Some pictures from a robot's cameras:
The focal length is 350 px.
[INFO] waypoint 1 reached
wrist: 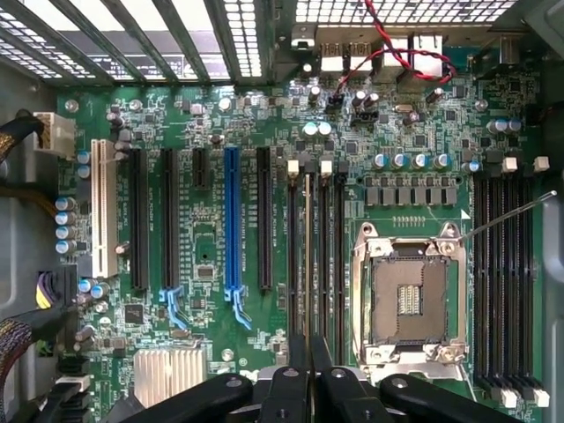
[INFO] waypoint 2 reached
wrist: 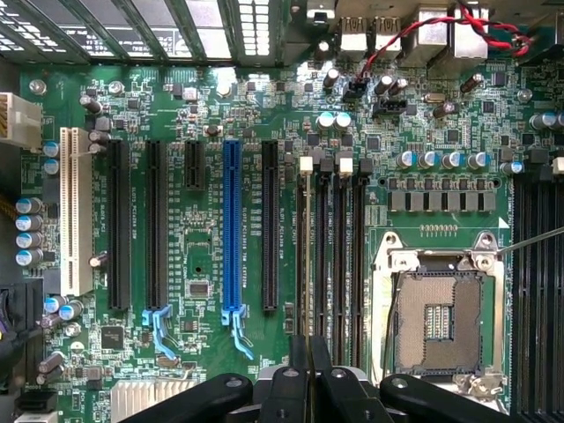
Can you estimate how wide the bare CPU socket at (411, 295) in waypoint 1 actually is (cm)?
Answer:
4.7 centimeters
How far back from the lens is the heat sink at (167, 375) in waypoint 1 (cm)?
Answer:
Its depth is about 22.3 centimeters.
